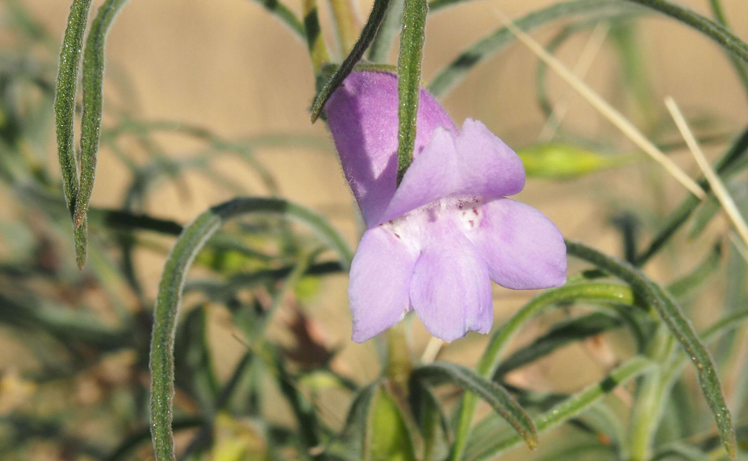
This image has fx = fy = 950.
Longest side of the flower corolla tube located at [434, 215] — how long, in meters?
Around 0.023 m long.
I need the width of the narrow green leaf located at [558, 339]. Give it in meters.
Close to 0.002 m.
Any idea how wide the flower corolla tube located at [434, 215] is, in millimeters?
16 mm or so.
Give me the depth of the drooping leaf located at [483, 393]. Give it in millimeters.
About 83 mm.
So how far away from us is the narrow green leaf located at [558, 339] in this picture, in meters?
Approximately 0.103 m.
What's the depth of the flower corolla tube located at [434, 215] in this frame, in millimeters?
79 mm or so.
